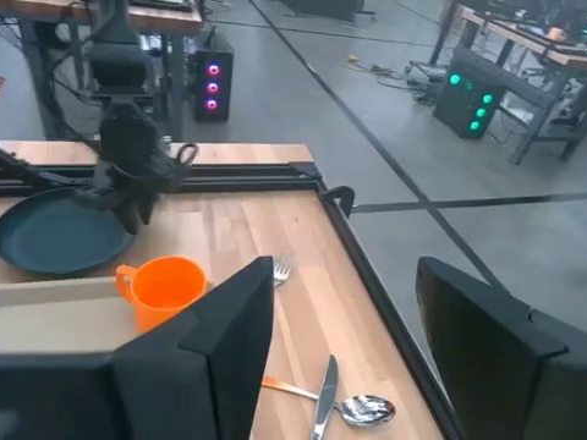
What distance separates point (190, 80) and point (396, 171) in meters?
1.624

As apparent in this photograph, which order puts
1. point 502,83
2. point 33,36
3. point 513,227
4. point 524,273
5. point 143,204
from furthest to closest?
point 502,83 → point 513,227 → point 524,273 → point 33,36 → point 143,204

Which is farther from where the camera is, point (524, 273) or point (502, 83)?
point (502, 83)

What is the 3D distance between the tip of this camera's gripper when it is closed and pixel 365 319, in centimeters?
52.2

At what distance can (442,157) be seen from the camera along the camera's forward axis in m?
3.097

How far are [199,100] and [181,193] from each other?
2.251 meters

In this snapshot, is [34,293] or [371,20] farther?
[371,20]

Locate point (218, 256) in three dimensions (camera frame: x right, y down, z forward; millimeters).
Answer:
(-124, 60, 662)

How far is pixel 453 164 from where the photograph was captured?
303.5 cm

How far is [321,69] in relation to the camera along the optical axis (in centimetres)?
432.4

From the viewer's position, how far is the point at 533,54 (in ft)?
10.079

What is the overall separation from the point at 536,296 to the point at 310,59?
3555 mm

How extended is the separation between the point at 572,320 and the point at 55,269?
223.5 centimetres

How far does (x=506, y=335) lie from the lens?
6.6cm

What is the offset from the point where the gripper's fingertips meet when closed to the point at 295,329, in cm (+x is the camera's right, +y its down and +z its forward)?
(-1.2, 14.0, 46.3)

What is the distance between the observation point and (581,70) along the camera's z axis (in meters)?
2.906

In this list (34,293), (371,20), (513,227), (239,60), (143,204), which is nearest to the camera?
(34,293)

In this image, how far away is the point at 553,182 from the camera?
3.070 m

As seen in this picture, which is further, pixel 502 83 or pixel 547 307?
pixel 502 83

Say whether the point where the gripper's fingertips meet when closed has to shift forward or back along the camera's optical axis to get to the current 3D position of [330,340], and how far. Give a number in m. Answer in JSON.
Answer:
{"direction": "forward", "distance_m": 0.457}

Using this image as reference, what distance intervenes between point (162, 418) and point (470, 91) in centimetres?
390.0

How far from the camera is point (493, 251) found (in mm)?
2249

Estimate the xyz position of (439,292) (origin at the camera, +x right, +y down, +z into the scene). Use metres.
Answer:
(0.035, 0.017, 0.092)

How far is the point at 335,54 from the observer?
484.7 centimetres

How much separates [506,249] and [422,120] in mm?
1752

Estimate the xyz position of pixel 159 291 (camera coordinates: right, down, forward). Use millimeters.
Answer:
(-171, 91, 511)

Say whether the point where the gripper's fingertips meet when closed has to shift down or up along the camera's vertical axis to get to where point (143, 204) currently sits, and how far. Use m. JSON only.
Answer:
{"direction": "up", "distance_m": 0.044}
